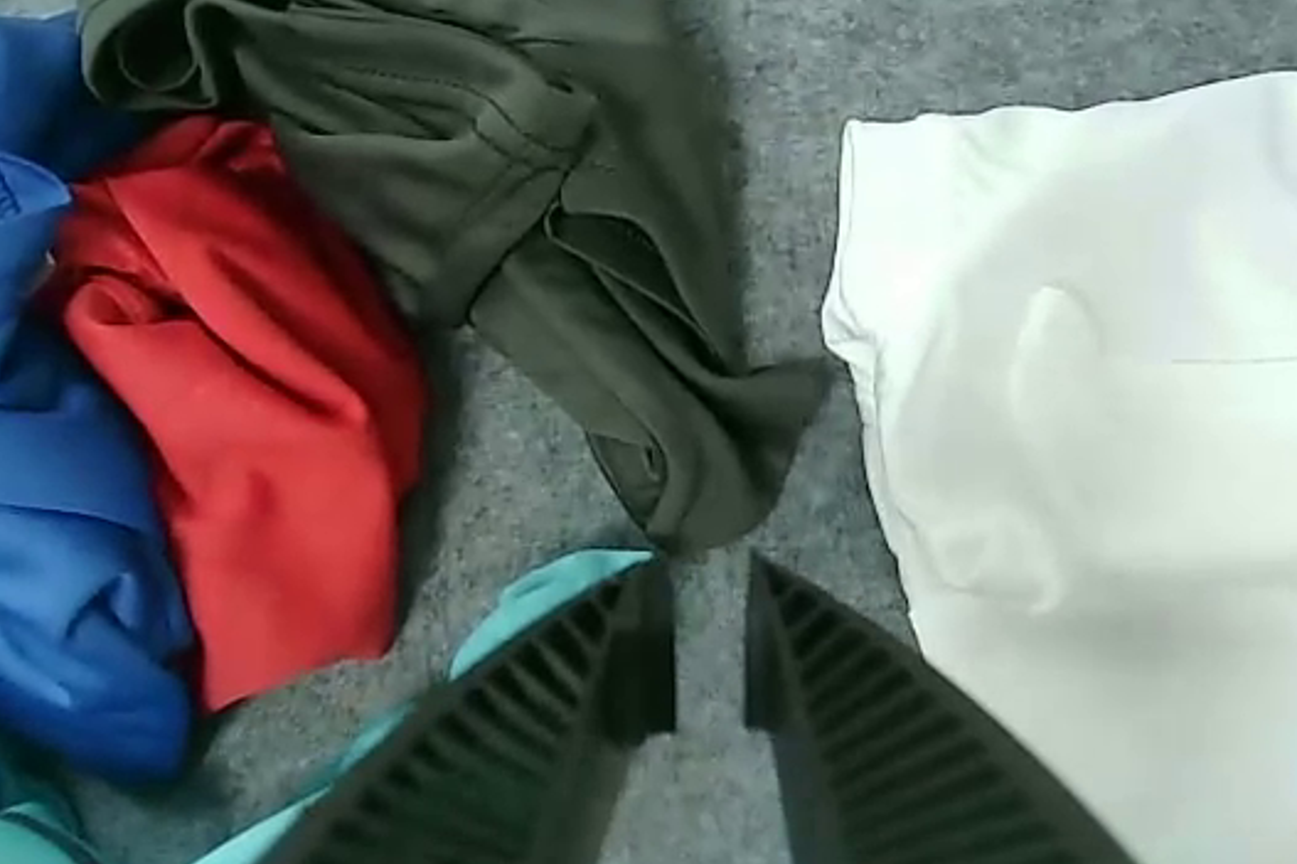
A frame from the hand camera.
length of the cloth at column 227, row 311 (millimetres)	145
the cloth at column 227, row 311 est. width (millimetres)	66
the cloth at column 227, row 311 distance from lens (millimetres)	245
